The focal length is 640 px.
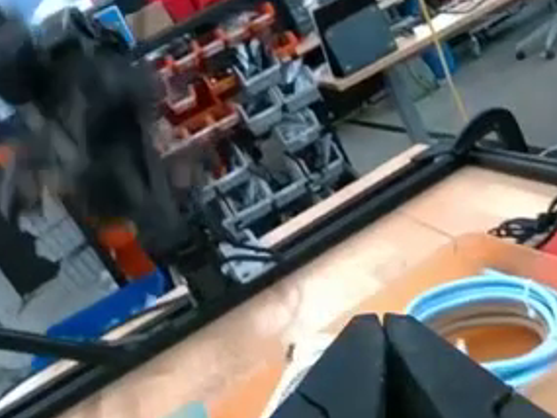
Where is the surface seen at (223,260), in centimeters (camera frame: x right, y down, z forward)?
(-6.7, 6.5, 79.9)

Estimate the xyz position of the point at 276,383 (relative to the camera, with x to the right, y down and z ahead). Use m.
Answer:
(-0.001, 0.128, 0.463)

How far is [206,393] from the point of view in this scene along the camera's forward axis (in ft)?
2.081

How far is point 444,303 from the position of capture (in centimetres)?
46.7

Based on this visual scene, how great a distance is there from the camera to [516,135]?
2.658ft

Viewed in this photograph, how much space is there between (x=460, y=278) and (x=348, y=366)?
1.462 ft

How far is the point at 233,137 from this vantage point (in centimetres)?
247.8

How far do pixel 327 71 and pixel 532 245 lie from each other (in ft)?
6.916

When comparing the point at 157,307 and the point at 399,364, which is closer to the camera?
the point at 399,364

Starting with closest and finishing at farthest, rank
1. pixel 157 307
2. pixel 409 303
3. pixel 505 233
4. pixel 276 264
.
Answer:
pixel 409 303, pixel 505 233, pixel 276 264, pixel 157 307

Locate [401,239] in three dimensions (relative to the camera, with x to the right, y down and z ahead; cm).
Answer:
(14.3, 3.5, 72.7)

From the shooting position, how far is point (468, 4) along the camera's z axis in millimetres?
2654

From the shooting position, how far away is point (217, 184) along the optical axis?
7.920 ft

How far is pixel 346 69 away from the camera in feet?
8.100

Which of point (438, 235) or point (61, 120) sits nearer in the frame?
point (61, 120)

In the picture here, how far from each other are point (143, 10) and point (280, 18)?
526 mm

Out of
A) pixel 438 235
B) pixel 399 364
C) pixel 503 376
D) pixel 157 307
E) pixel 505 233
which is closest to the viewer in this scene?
pixel 399 364

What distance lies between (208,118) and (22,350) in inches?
69.21

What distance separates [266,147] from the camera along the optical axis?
2.499 meters

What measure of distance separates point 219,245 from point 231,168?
1.690 meters

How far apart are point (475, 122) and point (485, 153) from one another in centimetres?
5.0

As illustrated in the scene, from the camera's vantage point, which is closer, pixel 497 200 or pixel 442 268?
pixel 442 268

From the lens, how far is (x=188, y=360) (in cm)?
72.6
